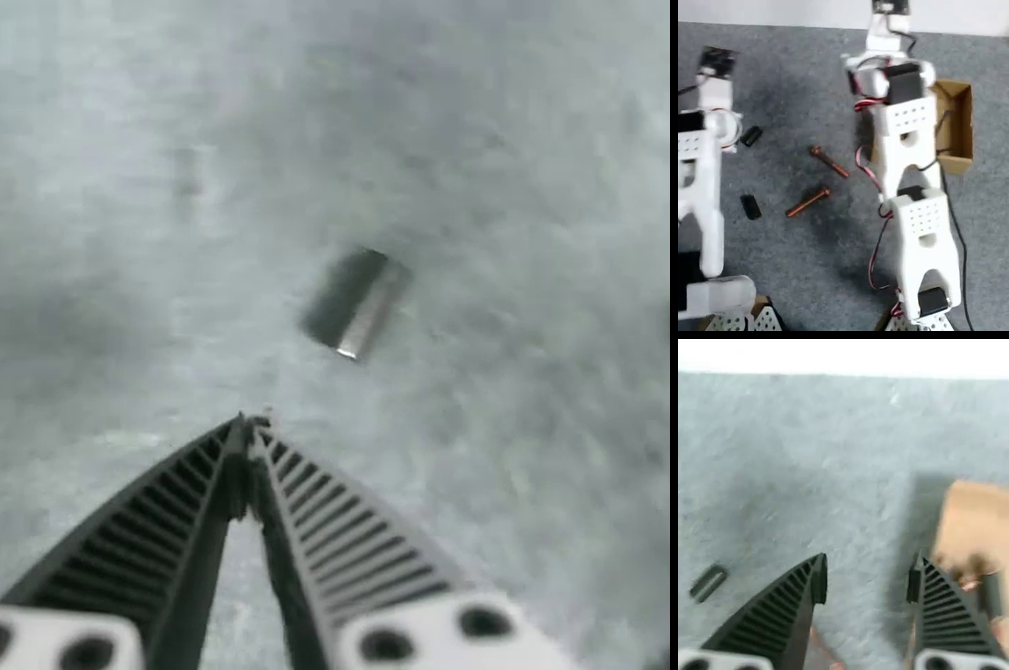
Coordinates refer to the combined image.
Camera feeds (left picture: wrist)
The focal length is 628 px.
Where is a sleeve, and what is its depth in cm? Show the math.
Pixel: (356, 301)
Endpoints: (328, 347), (383, 252)
Apparent size = √((383 − 328)² + (347 − 252)²) = 110 px
Real size ≈ 3.5 cm
Depth = focal length × real size / apparent size = 628 × 3.5 / 110 = 20.0 cm
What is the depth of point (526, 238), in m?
0.20
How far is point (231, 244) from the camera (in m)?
0.22
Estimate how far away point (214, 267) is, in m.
0.22
